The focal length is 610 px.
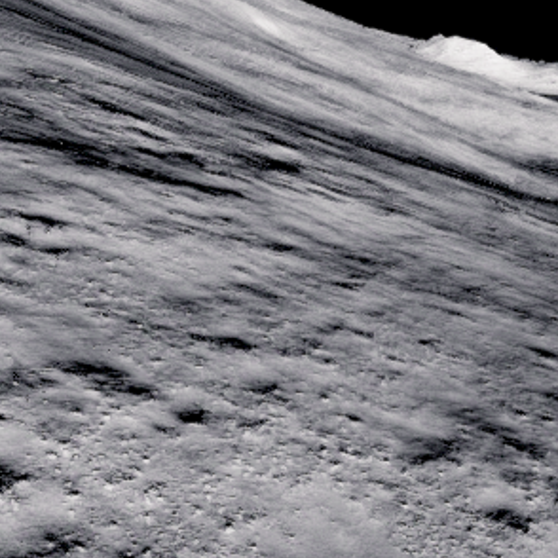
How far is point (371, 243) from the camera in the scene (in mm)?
15485

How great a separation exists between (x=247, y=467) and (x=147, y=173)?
932 centimetres

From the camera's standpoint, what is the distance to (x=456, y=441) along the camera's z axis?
837cm

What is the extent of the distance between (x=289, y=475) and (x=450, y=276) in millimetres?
9773

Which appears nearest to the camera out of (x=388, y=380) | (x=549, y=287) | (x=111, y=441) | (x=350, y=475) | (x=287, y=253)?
(x=111, y=441)

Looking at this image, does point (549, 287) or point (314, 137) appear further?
point (314, 137)

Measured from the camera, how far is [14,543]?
15.5 ft

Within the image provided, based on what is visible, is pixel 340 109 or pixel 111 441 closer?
pixel 111 441

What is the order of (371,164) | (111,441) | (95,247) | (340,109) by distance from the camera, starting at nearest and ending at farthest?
1. (111,441)
2. (95,247)
3. (371,164)
4. (340,109)

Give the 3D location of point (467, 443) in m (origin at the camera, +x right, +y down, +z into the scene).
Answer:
(2.55, 2.28, 8.42)

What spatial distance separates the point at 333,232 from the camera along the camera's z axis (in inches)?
598

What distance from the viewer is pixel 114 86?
2090cm

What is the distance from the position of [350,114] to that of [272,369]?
228 ft

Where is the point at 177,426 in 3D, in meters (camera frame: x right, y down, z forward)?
(-1.16, 1.67, 6.65)

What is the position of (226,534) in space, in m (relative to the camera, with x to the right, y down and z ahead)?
(-0.50, 2.45, 5.57)

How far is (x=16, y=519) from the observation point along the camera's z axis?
4.92 m

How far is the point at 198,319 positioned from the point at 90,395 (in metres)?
2.64

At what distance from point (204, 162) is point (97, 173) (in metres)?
4.21

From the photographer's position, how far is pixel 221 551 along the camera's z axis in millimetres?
5379

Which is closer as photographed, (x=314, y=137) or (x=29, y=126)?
(x=29, y=126)

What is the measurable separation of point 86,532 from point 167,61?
53.1 m

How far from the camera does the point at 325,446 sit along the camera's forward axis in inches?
285

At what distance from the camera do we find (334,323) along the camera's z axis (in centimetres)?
1046
